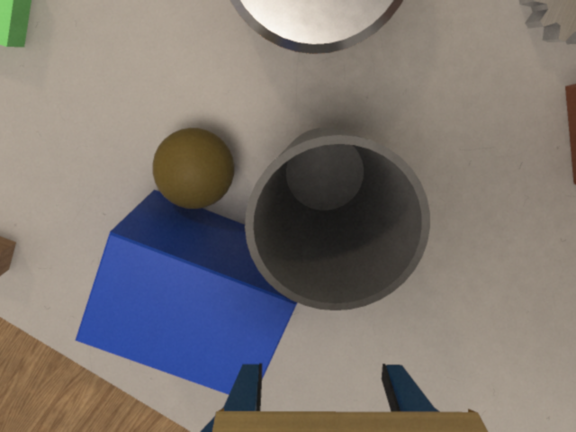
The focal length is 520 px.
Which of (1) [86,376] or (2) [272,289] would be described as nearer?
(2) [272,289]

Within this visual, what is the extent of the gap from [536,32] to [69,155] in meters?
0.245

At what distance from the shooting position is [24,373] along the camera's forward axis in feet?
3.406

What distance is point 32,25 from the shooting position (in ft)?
0.838

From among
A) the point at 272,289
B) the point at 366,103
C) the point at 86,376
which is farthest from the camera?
the point at 86,376

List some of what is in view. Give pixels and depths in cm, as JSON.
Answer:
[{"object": "block", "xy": [184, 296], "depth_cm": 22.0}, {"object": "cup", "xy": [337, 220], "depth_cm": 26.2}, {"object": "ball", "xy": [193, 168], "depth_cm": 23.6}]

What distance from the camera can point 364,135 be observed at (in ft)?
0.882

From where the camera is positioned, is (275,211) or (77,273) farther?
(77,273)

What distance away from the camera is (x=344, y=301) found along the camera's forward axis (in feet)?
0.645

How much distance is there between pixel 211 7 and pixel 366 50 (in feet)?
0.259

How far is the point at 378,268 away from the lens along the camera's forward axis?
207 mm

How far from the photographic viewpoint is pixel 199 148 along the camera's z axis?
0.780 ft

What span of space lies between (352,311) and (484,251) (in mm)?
81

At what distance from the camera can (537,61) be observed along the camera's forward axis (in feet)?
0.842

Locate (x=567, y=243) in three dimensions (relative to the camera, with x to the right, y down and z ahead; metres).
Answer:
(0.154, 0.015, 0.285)

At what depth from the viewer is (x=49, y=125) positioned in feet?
0.886

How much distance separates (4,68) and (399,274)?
8.66 inches

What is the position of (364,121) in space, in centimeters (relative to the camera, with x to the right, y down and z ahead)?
(3.9, -4.8, 26.7)
